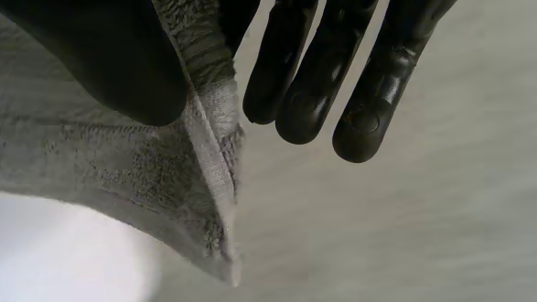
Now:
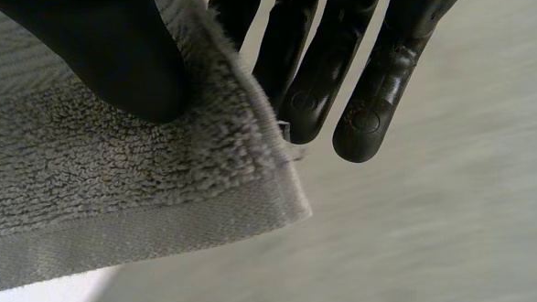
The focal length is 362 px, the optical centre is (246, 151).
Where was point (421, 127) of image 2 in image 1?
[463, 155]
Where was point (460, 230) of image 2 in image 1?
[510, 264]
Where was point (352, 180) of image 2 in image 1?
[389, 210]
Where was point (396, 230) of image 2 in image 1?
[438, 263]
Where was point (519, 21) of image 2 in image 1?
out of view
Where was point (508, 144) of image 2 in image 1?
out of view
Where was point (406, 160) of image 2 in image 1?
[448, 189]
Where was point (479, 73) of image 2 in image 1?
[528, 97]
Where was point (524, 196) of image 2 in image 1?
out of view
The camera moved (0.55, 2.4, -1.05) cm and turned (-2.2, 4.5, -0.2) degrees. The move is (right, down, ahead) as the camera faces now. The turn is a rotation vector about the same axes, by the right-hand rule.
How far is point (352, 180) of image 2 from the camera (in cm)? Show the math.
Match in image 1: (389, 210)
Lens distortion: small
Without the rotation = (389, 210) rotated by (2.2, -4.5, 0.2) degrees = (356, 195)
Shift in y = 195 - 180 = 15 px
Pixels from centre = 195 - 151 = 44 px
Depth = (focal length * move down - pixels from centre * move ahead) / shift = (362 * 2.4 - 44 * (-1.05)) / 15 = (868.8 - (-46.2)) / 15 = 915 / 15 = 61.0 cm
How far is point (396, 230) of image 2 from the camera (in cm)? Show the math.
Match in image 1: (438, 263)
Lens distortion: small
Without the rotation = (438, 263) rotated by (2.2, -4.5, 0.2) degrees = (401, 245)
Shift in y = 245 - 230 = 15 px
Pixels from centre = 245 - 151 = 94 px
Depth = (focal length * move down - pixels from centre * move ahead) / shift = (362 * 2.4 - 94 * (-1.05)) / 15 = (868.8 - (-98.7)) / 15 = 967.5 / 15 = 64.5 cm
